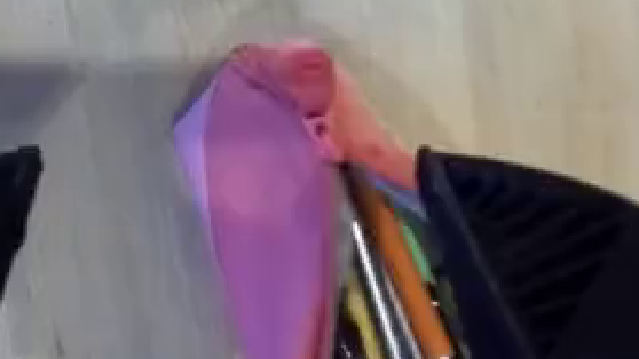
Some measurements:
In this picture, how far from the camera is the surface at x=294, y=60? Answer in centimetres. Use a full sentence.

In this image, the depth of the surface at x=294, y=60 is roughly 32.3cm.

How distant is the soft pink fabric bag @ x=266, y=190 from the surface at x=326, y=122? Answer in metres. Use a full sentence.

Measured point to point, the surface at x=326, y=122 and the soft pink fabric bag @ x=266, y=190 are 0.043m apart.

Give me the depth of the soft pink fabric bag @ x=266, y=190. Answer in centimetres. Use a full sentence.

The soft pink fabric bag @ x=266, y=190 sits 32.4cm from the camera.

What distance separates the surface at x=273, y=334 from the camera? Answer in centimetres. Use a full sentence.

Along the camera's viewing axis, the surface at x=273, y=334 is 33.5cm out.

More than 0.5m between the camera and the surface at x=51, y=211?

No

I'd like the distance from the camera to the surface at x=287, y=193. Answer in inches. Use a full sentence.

In this image, the depth of the surface at x=287, y=193 is roughly 12.4in.

